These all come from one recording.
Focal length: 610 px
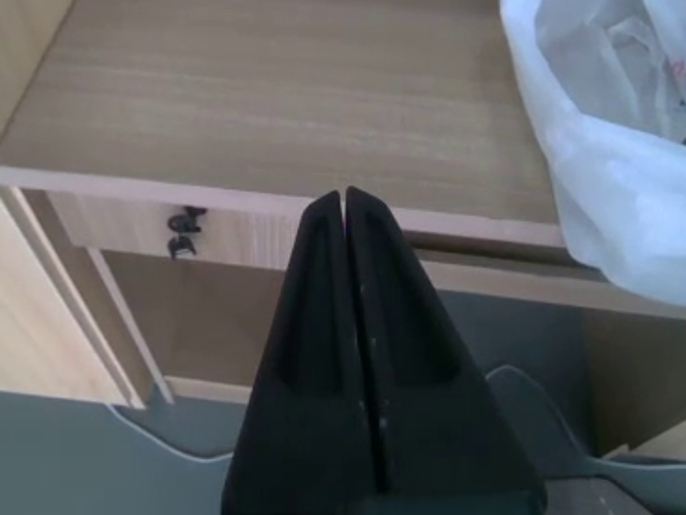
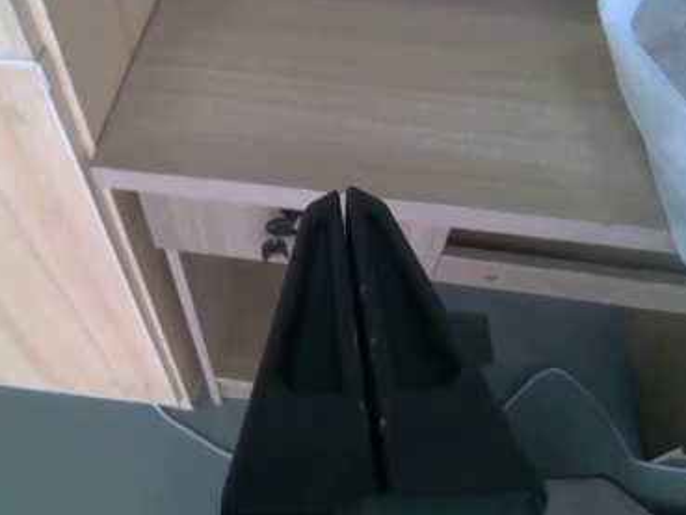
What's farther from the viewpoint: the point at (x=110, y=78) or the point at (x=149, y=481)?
The point at (x=149, y=481) is further away.
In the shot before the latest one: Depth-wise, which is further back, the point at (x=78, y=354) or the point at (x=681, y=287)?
I think the point at (x=78, y=354).
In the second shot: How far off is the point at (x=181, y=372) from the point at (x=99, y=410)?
Around 27.8 centimeters, point to point.
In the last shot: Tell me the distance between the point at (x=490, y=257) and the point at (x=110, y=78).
Around 38.5 centimeters, point to point.
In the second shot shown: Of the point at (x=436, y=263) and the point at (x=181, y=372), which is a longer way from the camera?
The point at (x=181, y=372) is more distant.
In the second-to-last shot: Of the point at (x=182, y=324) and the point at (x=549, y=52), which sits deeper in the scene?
Probably the point at (x=182, y=324).
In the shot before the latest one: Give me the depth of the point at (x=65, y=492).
The depth is 101.6 centimeters.
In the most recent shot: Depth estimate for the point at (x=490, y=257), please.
59.7 centimeters, roughly.
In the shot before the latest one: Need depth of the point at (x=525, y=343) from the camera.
I'd say 123.8 centimeters.
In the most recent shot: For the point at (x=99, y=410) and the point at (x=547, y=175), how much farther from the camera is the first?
by 56.3 centimeters
